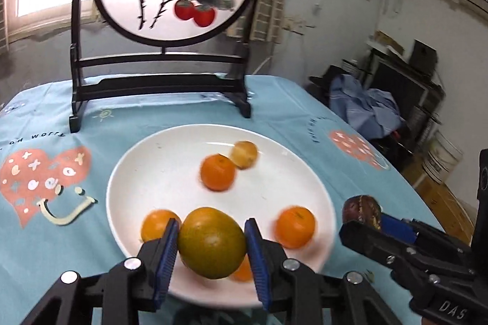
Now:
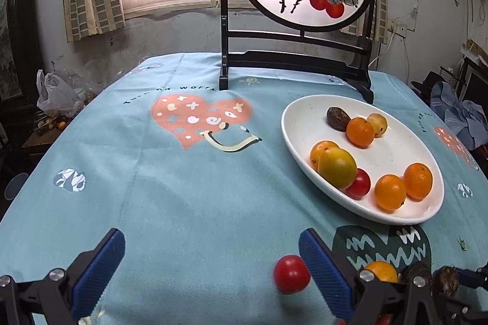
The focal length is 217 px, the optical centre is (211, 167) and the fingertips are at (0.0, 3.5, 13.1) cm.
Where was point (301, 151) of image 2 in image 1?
[134, 216]
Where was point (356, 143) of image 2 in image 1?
[212, 187]
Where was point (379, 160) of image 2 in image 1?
[245, 201]
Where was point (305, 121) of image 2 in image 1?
[149, 168]
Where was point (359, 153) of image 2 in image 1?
[215, 199]
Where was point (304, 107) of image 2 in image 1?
[150, 149]
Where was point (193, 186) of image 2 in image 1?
[30, 273]
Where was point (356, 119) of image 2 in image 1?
[211, 158]
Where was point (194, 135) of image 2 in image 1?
[31, 207]
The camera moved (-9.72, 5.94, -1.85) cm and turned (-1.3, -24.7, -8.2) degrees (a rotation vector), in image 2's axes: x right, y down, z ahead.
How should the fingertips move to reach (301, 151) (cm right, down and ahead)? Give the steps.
Same point in image 1: (134, 216)
Lens distortion: too large to triangulate
Estimated depth: about 24.6 cm
Right of the camera: about 10.8 cm
Down from the camera: about -1.9 cm
Offset = (right, down, depth) - fingertips = (10.8, -1.9, 24.6) - (0.0, 3.5, 13.1) = (10.8, -5.4, 11.5) cm
Between the fingers? no
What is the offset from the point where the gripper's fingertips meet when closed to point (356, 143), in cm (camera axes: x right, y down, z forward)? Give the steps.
Same point in image 1: (212, 187)
Lens distortion: too large to triangulate
Estimated depth: about 25.2 cm
Right of the camera: about 20.3 cm
Down from the camera: about -3.4 cm
Offset = (right, down, depth) - fingertips = (20.3, -3.4, 25.2) - (0.0, 3.5, 13.1) = (20.3, -6.9, 12.1) cm
Between the fingers? no
